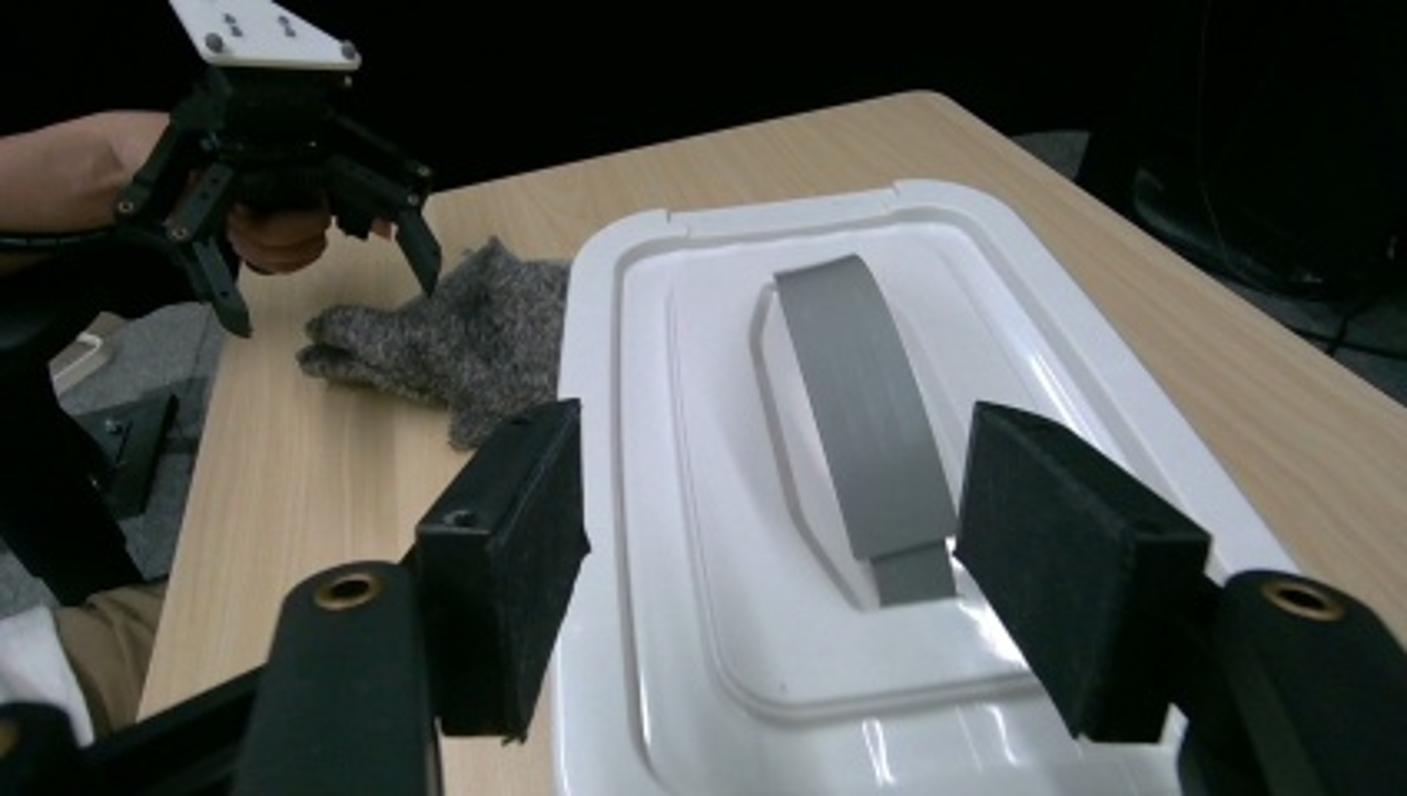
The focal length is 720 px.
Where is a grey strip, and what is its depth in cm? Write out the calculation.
Position in the image: (857, 373)
Endpoints: (826, 263), (923, 597)
Size in pixels = √((923 - 826)² + (597 - 263)²) = 348 px
Physical size ≈ 8.7 cm
Depth = focal length · physical size / size in pixels = 720 · 8.7 / 348 = 18.0 cm
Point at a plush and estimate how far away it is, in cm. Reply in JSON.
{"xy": [462, 349], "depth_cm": 38.2}
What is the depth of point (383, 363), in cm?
37.4
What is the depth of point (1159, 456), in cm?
18.6
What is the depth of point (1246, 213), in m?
1.443
